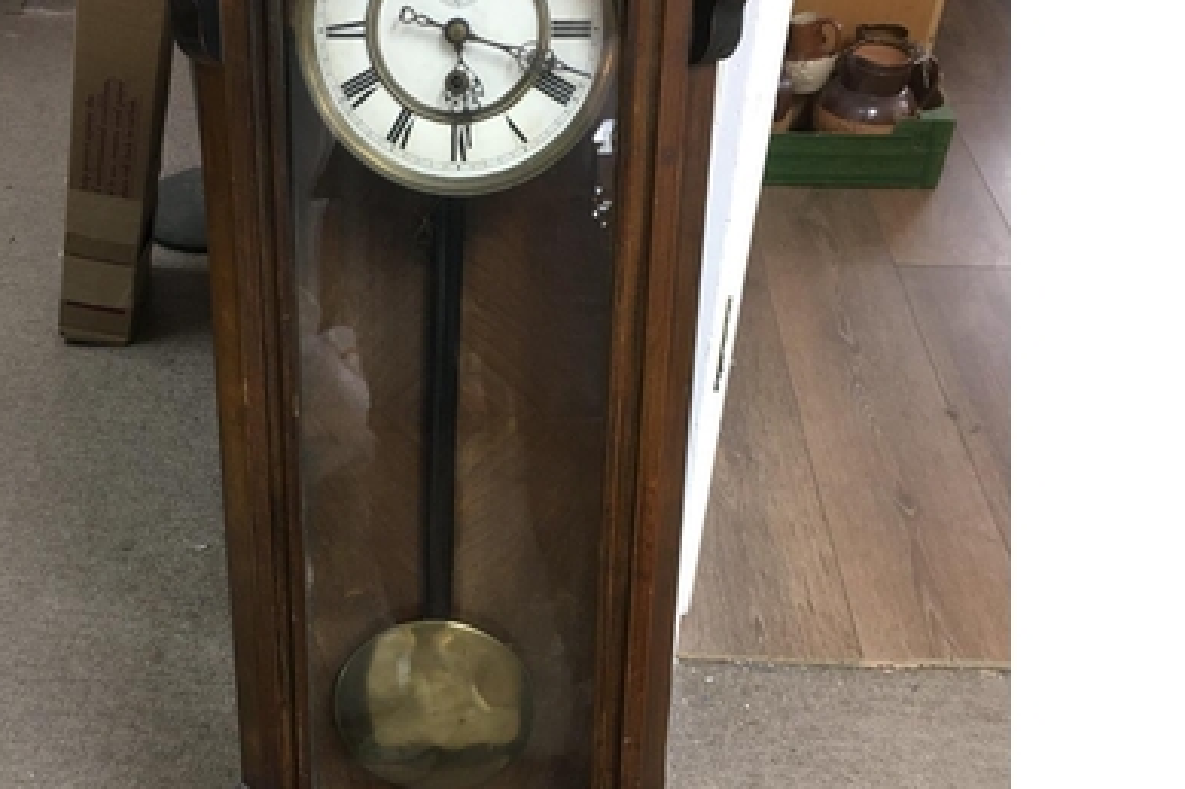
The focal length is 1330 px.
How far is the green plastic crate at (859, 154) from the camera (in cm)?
205.7
